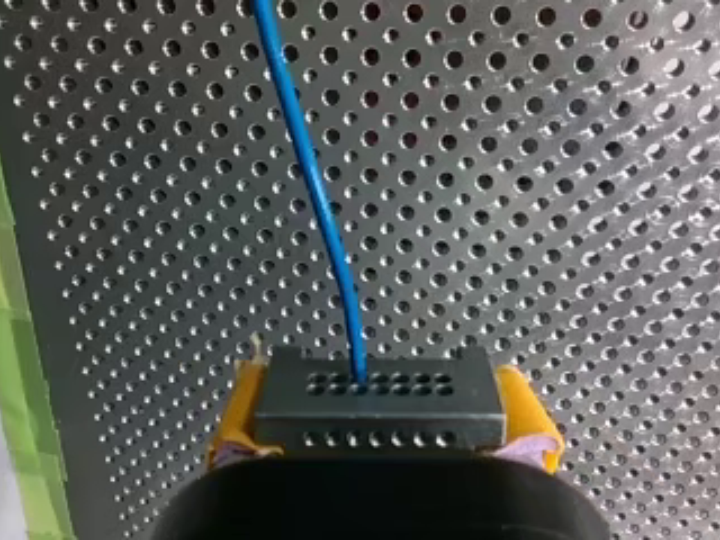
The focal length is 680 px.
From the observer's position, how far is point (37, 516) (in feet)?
1.778

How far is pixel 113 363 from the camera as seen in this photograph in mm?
452

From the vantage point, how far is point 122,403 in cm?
46.9

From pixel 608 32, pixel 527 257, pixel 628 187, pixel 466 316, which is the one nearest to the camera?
pixel 608 32

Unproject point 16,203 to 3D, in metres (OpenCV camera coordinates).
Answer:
(-0.201, -0.039, 0.403)

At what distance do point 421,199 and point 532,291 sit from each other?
0.270 ft

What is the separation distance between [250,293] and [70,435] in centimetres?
19.6

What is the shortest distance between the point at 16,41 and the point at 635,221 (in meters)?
0.331

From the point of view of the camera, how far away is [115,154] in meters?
0.377

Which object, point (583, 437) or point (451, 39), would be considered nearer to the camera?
point (451, 39)

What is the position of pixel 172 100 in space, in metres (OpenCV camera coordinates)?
(-0.098, -0.088, 0.357)

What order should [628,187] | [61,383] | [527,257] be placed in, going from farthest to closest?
[61,383] → [527,257] → [628,187]

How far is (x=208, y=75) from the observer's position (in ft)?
1.142

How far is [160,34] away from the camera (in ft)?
1.121

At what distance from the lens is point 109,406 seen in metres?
0.471

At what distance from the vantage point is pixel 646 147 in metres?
0.331

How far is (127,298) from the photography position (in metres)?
0.424

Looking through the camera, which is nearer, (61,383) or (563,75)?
(563,75)

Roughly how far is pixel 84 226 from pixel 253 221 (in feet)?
0.339

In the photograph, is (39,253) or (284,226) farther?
(39,253)

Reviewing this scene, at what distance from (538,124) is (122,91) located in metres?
0.214

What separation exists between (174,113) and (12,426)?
285 millimetres

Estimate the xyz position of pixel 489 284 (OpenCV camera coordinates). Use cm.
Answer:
(7.3, 0.8, 38.0)
